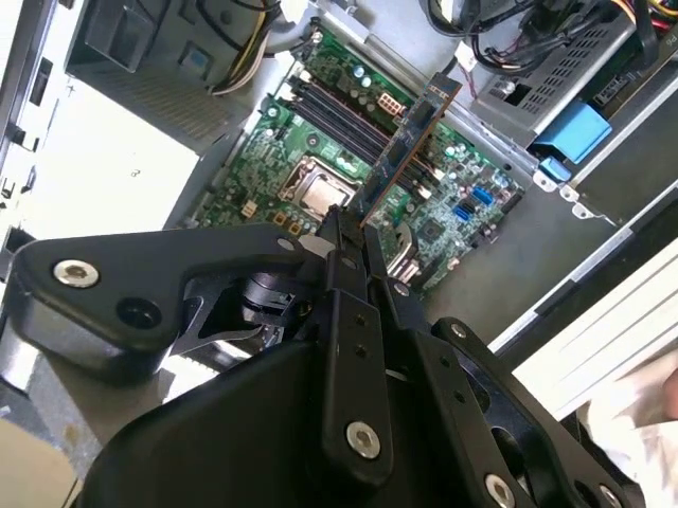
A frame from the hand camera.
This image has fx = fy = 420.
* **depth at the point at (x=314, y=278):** 11.3 cm
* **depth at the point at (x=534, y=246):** 34.6 cm
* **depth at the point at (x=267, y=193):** 41.0 cm
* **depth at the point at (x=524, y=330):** 28.9 cm
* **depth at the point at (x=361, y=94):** 35.6 cm
